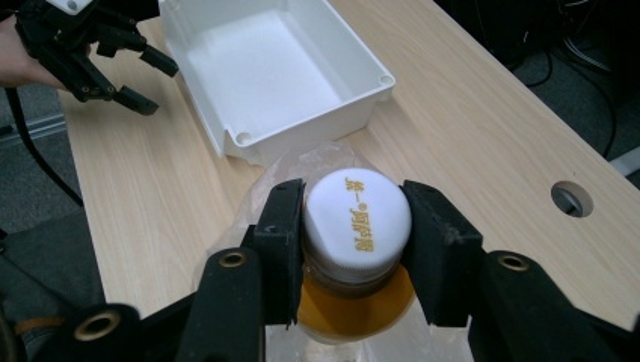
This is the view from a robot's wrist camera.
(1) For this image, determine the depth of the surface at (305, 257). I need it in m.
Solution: 0.090 m
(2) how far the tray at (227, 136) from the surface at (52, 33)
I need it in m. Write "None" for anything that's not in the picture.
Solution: 0.186 m
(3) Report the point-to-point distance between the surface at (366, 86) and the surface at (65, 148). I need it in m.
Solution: 1.195 m
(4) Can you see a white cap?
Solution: yes
